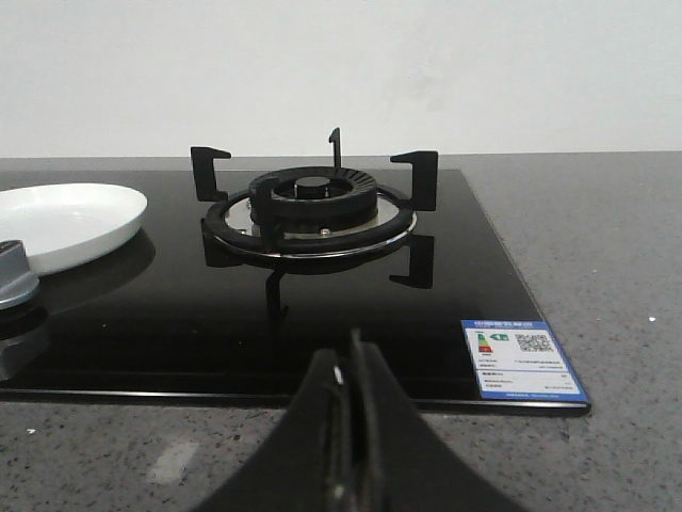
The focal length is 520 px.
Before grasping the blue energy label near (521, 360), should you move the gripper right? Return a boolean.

true

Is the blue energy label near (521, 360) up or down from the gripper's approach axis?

down

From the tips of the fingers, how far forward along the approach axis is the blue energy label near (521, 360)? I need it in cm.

12.6 cm

